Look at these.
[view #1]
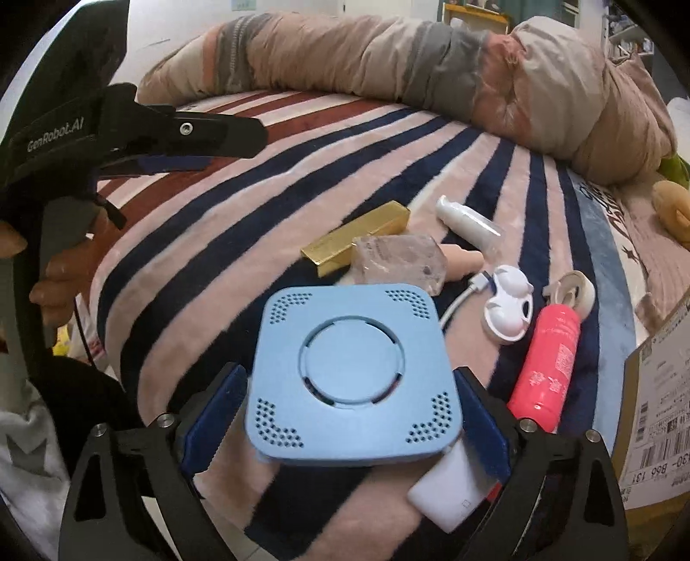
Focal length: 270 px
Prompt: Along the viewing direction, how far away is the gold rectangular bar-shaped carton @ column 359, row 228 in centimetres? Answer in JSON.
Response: {"result_cm": 17.6}

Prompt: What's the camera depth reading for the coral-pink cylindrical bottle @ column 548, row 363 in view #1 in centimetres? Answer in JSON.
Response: {"result_cm": 10.6}

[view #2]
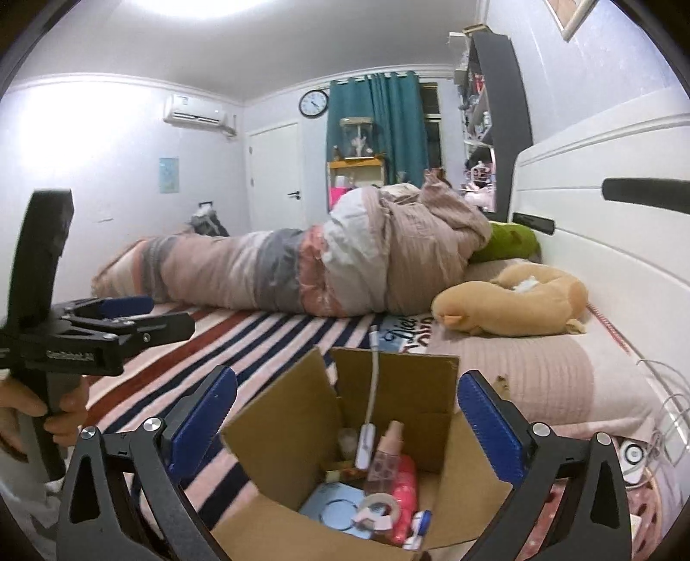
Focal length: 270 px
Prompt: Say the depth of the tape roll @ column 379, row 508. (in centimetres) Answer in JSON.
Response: {"result_cm": 20.5}

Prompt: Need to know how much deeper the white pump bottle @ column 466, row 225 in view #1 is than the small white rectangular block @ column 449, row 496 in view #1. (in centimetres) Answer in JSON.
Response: {"result_cm": 11.2}

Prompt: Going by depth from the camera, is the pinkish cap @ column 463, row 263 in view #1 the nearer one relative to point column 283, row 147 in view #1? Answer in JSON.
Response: {"result": true}

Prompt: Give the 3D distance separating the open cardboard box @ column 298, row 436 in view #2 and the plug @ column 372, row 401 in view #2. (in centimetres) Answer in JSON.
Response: {"result_cm": 8.7}

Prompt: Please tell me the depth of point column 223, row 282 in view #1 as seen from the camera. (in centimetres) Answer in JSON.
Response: {"result_cm": 16.1}

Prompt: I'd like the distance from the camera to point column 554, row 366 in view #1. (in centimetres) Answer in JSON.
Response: {"result_cm": 10.3}

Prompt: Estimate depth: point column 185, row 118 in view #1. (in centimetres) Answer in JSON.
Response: {"result_cm": 6.8}

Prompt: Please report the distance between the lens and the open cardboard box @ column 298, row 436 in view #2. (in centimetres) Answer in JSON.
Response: {"result_cm": 23.3}

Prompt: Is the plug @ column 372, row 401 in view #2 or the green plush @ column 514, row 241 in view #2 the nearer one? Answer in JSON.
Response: {"result": "plug"}

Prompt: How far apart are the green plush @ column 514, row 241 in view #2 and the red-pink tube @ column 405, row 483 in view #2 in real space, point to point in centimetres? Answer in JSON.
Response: {"result_cm": 78.2}

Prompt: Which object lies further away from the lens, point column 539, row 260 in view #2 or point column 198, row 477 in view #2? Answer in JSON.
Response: {"result": "point column 539, row 260 in view #2"}

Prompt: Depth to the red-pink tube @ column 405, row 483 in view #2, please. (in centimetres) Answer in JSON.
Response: {"result_cm": 23.2}

